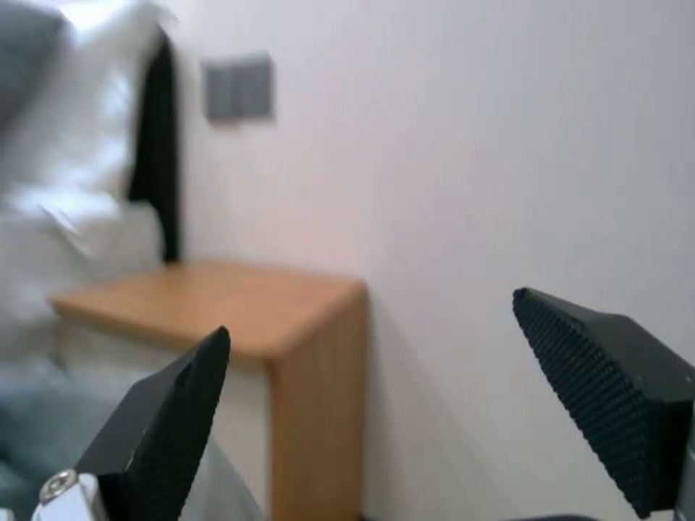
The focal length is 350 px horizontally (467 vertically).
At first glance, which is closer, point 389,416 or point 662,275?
point 662,275

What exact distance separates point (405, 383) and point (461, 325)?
0.139 m

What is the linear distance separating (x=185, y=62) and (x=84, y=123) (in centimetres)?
23.6

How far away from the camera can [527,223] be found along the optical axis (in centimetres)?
56.9

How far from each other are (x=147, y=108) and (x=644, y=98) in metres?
0.911

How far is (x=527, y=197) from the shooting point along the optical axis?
565 mm

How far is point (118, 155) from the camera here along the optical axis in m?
0.708

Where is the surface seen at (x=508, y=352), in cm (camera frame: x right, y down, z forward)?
(27.4, 11.2, 60.1)

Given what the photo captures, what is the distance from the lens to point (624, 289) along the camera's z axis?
0.523 meters

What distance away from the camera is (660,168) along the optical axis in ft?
1.613

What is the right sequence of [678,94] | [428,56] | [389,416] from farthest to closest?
[389,416]
[428,56]
[678,94]

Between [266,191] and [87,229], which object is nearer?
[87,229]

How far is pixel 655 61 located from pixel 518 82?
17.0 centimetres

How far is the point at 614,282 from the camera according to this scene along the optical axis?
0.528 metres

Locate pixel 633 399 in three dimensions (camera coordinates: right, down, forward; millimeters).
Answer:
(62, 22, 76)

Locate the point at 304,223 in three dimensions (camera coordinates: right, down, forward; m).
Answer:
(-0.092, -0.065, 0.738)

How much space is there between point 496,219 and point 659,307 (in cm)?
24.3

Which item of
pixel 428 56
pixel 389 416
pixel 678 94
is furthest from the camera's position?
pixel 389 416

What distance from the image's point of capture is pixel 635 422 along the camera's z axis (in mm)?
77

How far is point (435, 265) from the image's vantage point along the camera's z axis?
0.639 meters

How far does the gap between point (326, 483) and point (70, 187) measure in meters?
0.618

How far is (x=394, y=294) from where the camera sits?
0.676 meters

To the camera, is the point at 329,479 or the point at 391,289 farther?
the point at 391,289
